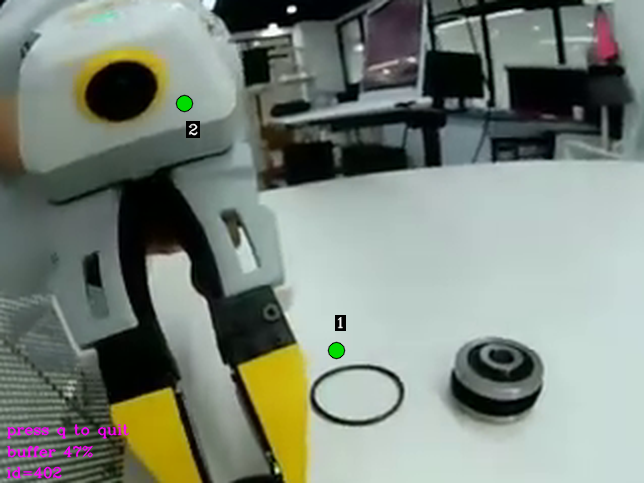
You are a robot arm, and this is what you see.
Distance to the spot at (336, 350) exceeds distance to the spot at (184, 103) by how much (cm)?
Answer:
9.3 cm
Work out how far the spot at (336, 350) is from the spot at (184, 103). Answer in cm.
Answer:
14.6 cm
